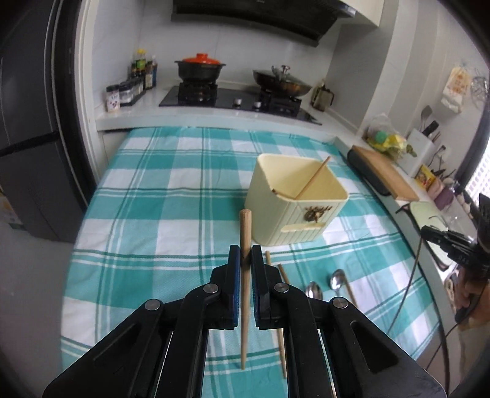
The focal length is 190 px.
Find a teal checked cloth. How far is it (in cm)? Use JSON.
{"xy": [159, 214], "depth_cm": 35.0}
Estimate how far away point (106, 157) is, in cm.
62.8
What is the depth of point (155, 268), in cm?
27.4
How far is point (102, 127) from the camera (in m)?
0.526
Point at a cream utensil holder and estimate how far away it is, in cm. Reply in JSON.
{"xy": [294, 220], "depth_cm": 30.4}
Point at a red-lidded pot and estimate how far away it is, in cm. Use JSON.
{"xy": [201, 69], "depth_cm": 66.4}
